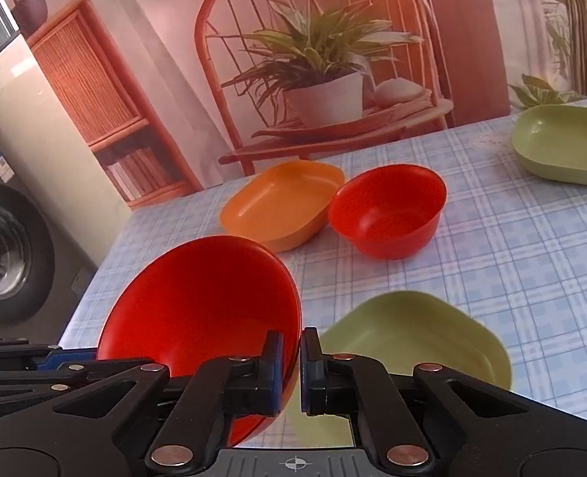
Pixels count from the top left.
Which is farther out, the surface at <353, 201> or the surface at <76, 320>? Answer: the surface at <76, 320>
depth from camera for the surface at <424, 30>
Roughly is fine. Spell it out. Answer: fifty-eight centimetres
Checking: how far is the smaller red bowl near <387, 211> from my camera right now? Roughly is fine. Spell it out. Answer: forty-two centimetres
